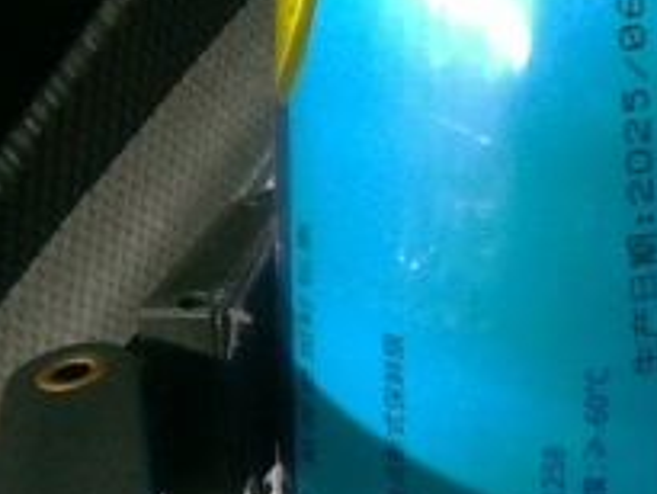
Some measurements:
1. distance from camera to the blue can seen at [549, 187]? Give it in mm. Reply in plain English.
Its depth is about 52mm.
2. distance from camera to the point at [479, 49]? Give it in mm. Reply in plain English.
Its depth is about 51mm.
3. distance from camera to the point at [648, 75]? Give it in mm. Reply in plain English.
Its depth is about 49mm.
4. distance from camera to the point at [482, 306]? Give it in mm. Reply in plain English.
Its depth is about 55mm.
5. distance from camera to the point at [209, 457]? Give it in mm. Reply in plain English.
Its depth is about 72mm.
6. distance from camera to the point at [536, 126]? Give it in mm. Reply in plain English.
Its depth is about 51mm.
